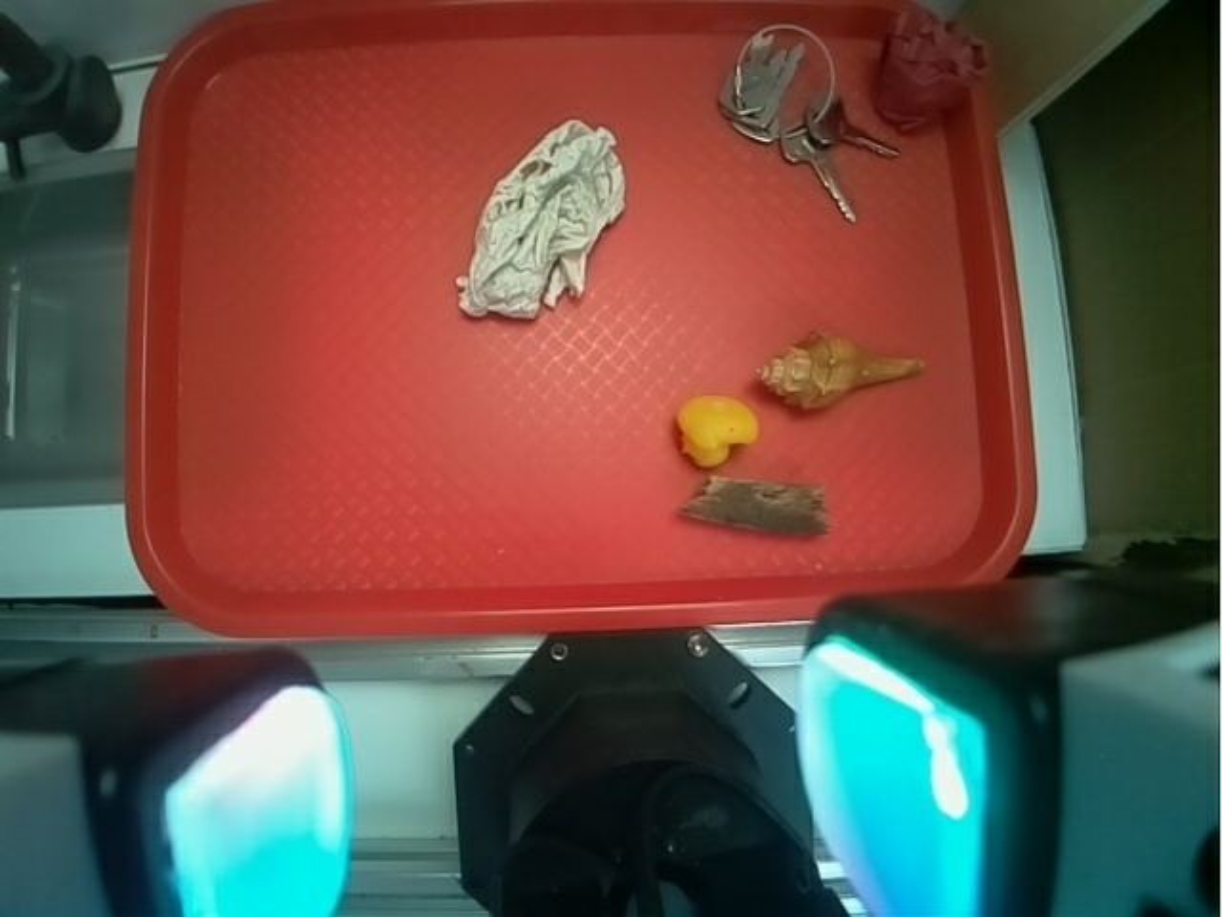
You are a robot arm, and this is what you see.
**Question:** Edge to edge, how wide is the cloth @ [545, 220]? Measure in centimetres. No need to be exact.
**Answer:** 5

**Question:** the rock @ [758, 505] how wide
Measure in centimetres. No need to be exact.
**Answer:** 2

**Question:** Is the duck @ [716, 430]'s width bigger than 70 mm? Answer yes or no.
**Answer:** No

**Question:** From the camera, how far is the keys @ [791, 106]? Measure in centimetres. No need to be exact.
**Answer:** 30

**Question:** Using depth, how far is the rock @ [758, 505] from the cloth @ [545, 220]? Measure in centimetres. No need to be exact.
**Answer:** 15

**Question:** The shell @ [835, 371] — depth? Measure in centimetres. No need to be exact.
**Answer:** 26

